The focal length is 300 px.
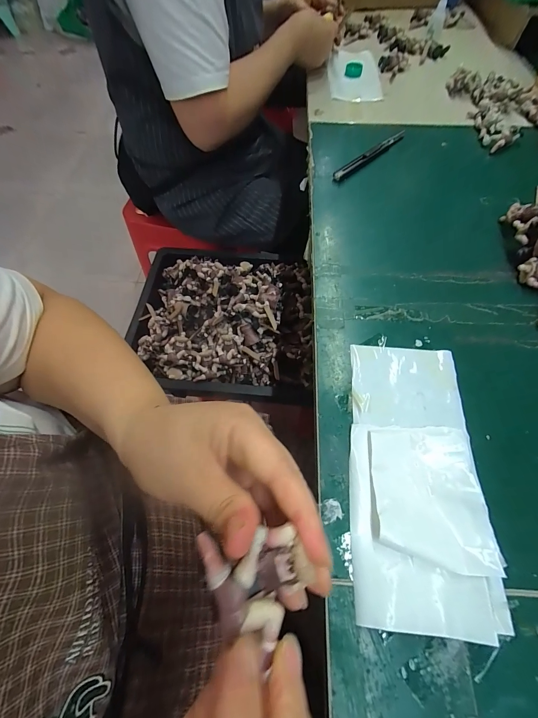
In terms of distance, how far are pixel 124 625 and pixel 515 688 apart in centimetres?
26.7

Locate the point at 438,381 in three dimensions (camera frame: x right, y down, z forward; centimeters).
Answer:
(16.0, 2.2, 28.2)

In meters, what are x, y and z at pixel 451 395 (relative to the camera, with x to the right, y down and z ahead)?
(0.168, 0.034, 0.275)

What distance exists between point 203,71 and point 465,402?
55.4 cm

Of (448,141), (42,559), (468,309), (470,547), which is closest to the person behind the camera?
(42,559)

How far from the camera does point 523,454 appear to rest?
0.25 m

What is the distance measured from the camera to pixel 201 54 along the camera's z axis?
420 mm

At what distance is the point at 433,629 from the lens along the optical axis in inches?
7.66

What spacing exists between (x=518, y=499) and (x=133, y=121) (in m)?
0.81

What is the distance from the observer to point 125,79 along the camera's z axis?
19.68 inches

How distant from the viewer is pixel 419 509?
227 mm

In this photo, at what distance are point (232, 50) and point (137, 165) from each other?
10.97 inches

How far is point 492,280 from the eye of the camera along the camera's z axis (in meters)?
0.34

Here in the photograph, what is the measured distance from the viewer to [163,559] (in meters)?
0.26

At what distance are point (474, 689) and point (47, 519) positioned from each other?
28.2 centimetres

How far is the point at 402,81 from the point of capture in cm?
57.3

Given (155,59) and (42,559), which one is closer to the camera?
(42,559)

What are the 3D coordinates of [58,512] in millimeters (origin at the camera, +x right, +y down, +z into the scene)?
(-127, 93, 180)

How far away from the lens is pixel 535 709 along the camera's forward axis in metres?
0.18

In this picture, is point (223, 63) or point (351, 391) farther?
point (223, 63)

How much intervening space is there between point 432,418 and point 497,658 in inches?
6.21

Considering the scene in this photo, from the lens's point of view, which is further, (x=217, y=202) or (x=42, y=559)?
(x=217, y=202)

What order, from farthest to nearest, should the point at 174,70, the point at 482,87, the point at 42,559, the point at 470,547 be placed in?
the point at 482,87 > the point at 174,70 > the point at 470,547 > the point at 42,559
